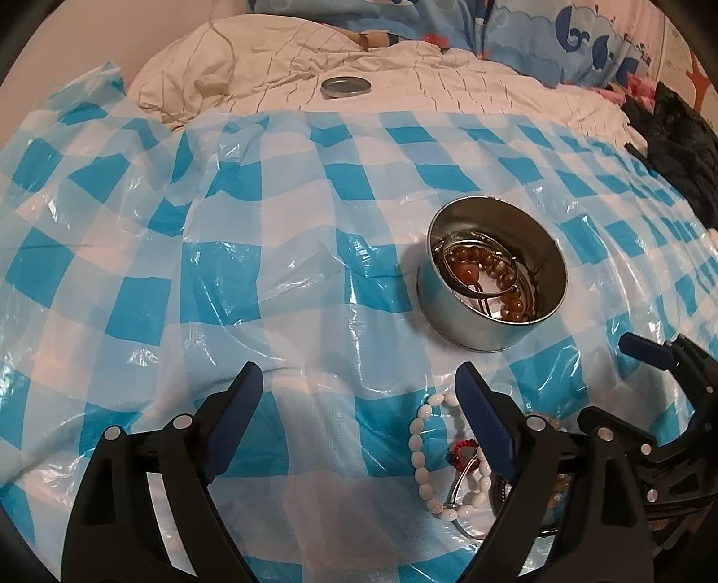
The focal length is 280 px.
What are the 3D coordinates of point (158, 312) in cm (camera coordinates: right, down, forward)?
(-15.3, 1.6, 17.3)

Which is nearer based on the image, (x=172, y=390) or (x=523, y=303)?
(x=172, y=390)

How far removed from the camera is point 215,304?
154mm

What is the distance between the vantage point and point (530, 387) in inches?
6.01

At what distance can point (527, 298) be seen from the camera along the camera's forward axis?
183mm

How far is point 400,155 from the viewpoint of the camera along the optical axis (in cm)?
28.5

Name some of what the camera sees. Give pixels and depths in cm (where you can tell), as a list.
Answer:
- white bead bracelet (417, 459)
- round metal tin (449, 323): 16.5 cm

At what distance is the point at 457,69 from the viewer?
0.51 meters

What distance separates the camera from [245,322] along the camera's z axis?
0.16 meters

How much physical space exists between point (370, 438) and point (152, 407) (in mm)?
140

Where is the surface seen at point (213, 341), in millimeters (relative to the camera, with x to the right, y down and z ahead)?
(-85, 30, 147)

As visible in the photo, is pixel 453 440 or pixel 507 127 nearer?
pixel 453 440

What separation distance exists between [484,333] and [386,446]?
88 mm

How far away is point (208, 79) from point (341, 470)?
68.7cm

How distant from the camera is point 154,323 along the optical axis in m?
0.17

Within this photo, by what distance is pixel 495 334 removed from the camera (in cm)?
14.8

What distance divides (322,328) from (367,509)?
0.11m

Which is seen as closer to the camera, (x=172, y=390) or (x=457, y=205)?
(x=172, y=390)
